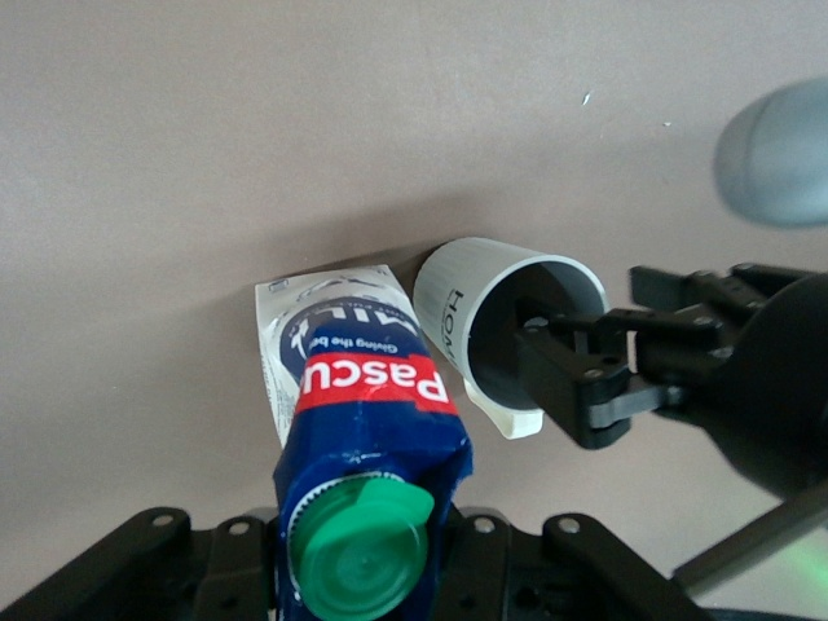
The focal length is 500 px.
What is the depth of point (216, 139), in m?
0.268
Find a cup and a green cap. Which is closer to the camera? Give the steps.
Cup: pixel (454, 304), depth ≈ 24.8 cm
Green cap: pixel (356, 550), depth ≈ 10.4 cm
Comparison: 10.4 < 24.8
Answer: green cap
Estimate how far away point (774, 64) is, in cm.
35.0
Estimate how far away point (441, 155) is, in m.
0.303
